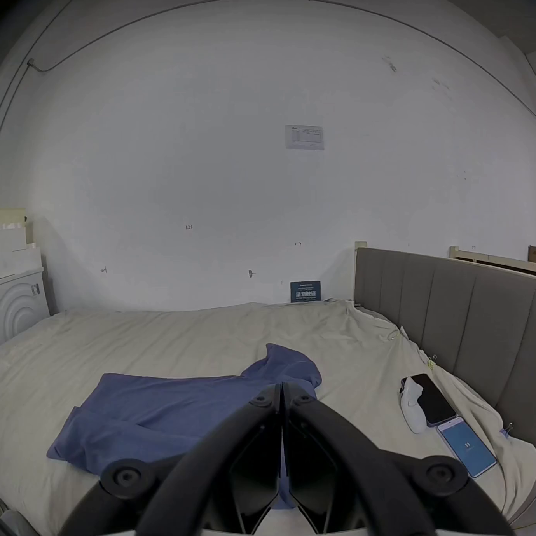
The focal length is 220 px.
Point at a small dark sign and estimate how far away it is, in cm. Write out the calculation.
Location: (302, 290)
Endpoints: (290, 292), (320, 290)
Span in the image = sqrt((320 - 290)^2 + (292 - 290)^2) = 30 px
True span ≈ 17.4 cm
Distance = focal length * true span / span in the image = 220 * 17.4 / 30 = 127.6 cm
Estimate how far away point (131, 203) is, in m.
1.05
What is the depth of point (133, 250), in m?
1.12
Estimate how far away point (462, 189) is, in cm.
122.6
